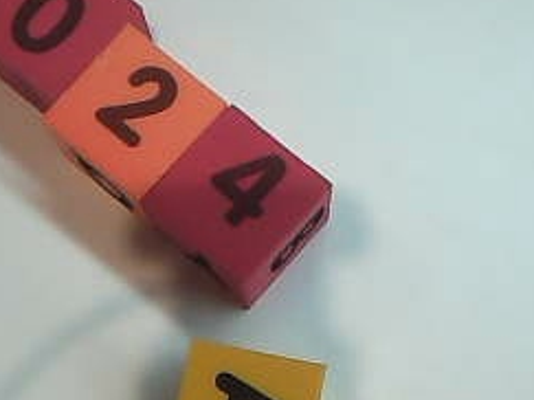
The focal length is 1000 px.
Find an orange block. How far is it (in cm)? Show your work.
Position in the image: (132, 110)
Edges: (84, 166), (178, 64)
Apparent size = √((178 − 84)² + (166 − 64)²) = 139 px
Actual size ≈ 5.2 cm
Distance = focal length × actual size ÷ apparent size = 1000 × 5.2 ÷ 139 = 37.4 cm
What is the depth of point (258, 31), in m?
0.43
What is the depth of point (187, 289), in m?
0.41
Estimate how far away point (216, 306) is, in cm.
40.8
